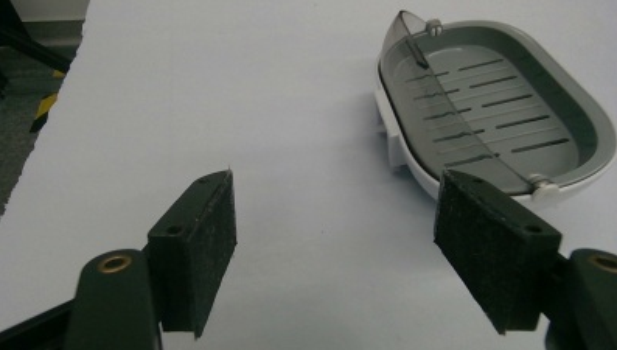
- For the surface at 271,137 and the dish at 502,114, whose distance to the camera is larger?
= surface at 271,137
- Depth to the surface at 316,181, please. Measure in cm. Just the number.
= 18.7
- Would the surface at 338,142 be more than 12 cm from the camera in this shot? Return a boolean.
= true
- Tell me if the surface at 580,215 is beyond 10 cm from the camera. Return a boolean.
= true
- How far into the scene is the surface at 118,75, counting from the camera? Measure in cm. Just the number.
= 23.4
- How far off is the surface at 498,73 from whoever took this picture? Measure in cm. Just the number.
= 19.4
